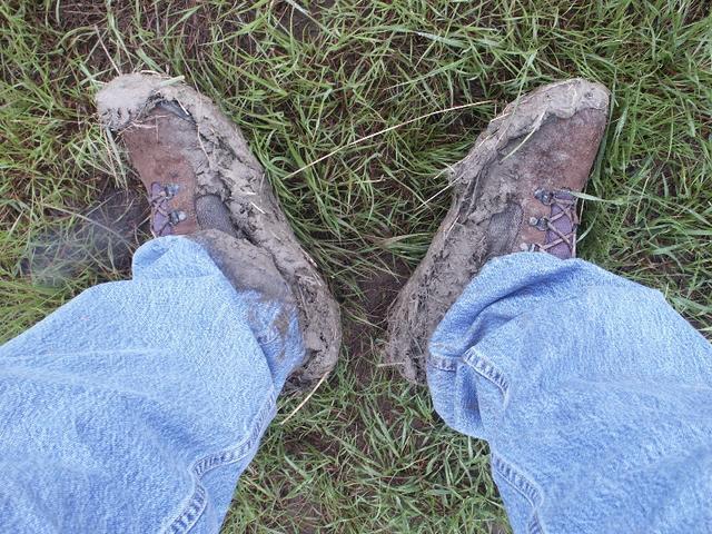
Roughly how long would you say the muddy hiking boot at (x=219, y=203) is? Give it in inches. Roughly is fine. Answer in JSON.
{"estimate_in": 11}

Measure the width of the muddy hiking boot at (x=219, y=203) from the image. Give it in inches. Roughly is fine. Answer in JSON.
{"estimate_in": 4}

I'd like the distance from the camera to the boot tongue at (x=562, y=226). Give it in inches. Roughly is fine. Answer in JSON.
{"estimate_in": 27}

